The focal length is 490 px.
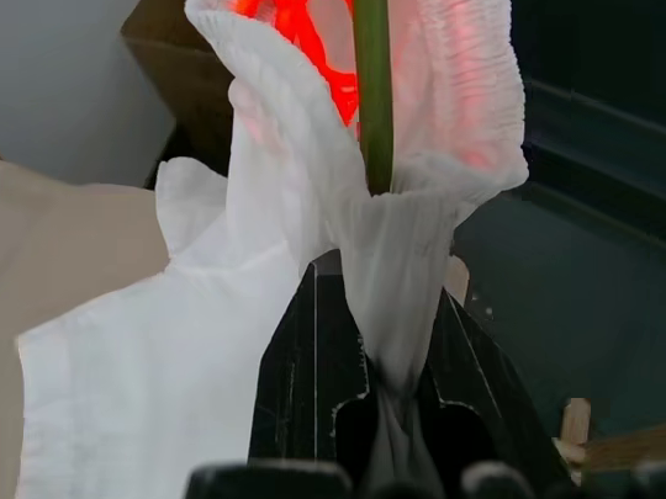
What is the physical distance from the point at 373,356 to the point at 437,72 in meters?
0.063

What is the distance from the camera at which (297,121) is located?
0.254 ft

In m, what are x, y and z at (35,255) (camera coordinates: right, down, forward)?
(-0.231, 0.005, 0.372)

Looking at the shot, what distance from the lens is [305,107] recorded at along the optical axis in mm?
75

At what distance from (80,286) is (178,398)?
0.396ft

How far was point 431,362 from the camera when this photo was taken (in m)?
0.062

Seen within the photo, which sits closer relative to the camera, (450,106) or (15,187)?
(450,106)

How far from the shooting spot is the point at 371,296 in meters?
0.065

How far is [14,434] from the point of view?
304 mm

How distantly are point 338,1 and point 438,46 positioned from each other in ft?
0.109

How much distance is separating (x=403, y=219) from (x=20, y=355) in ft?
1.164

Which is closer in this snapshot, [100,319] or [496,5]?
[496,5]

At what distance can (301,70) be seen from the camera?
3.06 inches

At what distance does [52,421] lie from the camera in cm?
30.4

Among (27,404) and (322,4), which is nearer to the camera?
(322,4)

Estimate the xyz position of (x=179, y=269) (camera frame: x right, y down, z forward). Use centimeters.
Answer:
(-10.7, 1.3, 33.9)

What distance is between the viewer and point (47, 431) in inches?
11.88

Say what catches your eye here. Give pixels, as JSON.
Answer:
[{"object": "wire hanger", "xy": [370, 56]}]
